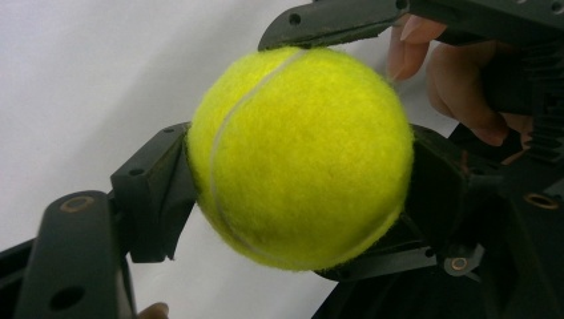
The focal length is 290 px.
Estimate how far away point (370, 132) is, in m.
0.078
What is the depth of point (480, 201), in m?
0.076
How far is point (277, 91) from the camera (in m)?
0.078
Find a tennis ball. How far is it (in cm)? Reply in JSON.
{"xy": [299, 136], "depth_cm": 7.5}
